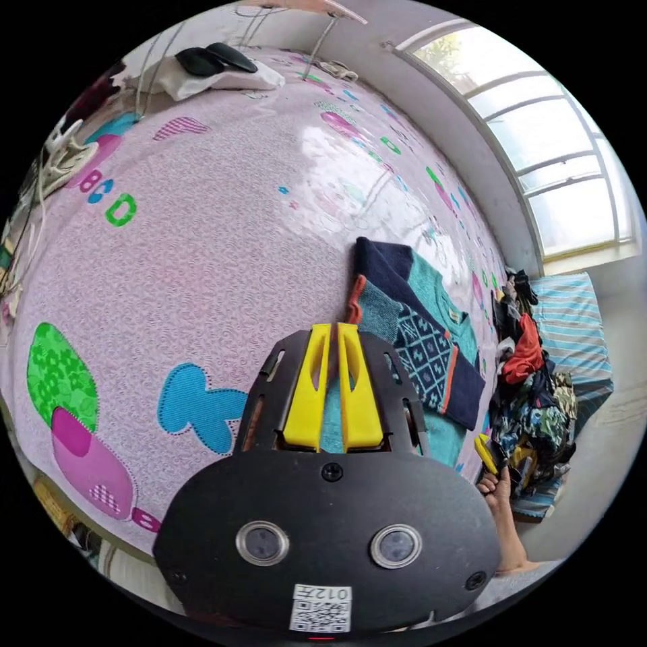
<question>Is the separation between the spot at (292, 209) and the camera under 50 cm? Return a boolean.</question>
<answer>true</answer>
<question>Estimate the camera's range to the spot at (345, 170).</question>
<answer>30 cm</answer>
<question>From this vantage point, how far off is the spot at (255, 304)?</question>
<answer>19 cm</answer>
